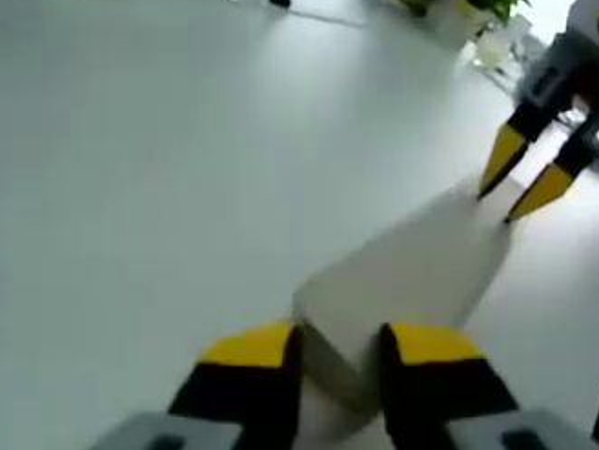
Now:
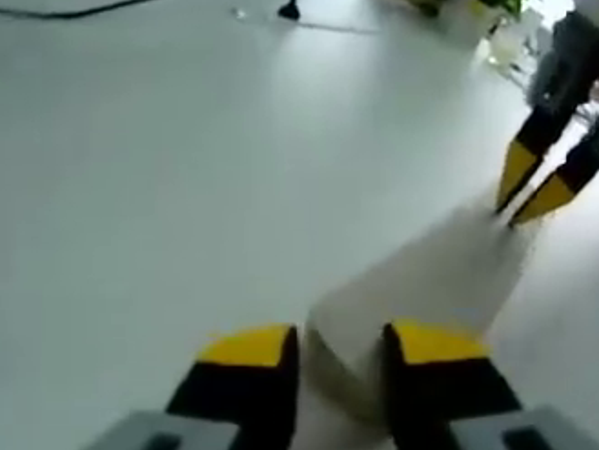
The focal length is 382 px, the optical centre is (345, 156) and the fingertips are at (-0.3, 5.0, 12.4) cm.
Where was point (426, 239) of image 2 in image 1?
[408, 227]
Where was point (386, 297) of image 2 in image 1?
[372, 283]
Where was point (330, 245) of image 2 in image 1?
[312, 228]
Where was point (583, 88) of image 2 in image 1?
[567, 93]
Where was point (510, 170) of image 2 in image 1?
[492, 163]
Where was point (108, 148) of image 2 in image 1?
[94, 120]
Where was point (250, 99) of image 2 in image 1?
[238, 81]
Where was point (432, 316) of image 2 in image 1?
[415, 305]
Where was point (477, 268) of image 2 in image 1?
[458, 260]
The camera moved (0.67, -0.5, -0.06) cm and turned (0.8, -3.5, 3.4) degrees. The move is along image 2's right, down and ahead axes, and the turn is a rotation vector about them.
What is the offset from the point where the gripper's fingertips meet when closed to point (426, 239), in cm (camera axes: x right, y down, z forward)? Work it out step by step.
In image 1: (408, 227)
Lens distortion: too large to triangulate
Depth by eye ≈ 19.1 cm
Right of the camera ≈ 4.2 cm
Down from the camera ≈ 4.3 cm
From the fingertips = (right, down, depth) − fingertips = (4.2, 4.3, 19.1) − (-0.3, 5.0, 12.4) = (4.5, -0.7, 6.7) cm
Is that point where the fingertips would close? no
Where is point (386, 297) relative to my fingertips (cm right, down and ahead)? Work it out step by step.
In image 1: (372, 283)
Lens distortion: too large to triangulate
Depth by eye ≈ 14.3 cm
Right of the camera ≈ 1.6 cm
Down from the camera ≈ 5.6 cm
From the fingertips = (right, down, depth) − fingertips = (1.6, 5.6, 14.3) − (-0.3, 5.0, 12.4) = (1.9, 0.6, 1.9) cm
Is that point where the fingertips would close? no
